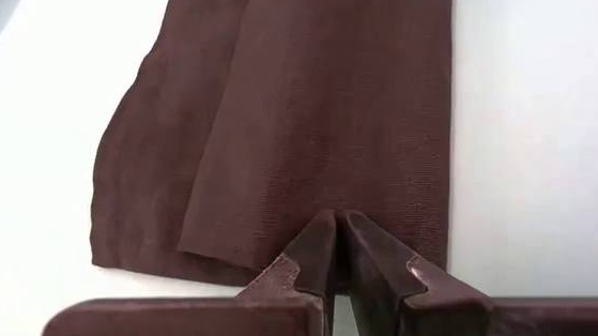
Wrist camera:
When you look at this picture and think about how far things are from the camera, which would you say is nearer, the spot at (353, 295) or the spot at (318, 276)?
That's the spot at (318, 276).
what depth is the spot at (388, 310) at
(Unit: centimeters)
Roughly 6.4 cm.
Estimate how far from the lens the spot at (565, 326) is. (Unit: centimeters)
The camera is 3.5 cm from the spot at (565, 326).
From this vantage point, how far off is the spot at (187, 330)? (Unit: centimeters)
About 3.6 cm from the camera.
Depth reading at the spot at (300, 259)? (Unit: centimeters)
It's about 7.2 cm away.
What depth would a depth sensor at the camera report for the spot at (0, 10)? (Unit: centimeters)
23.0 cm or so.
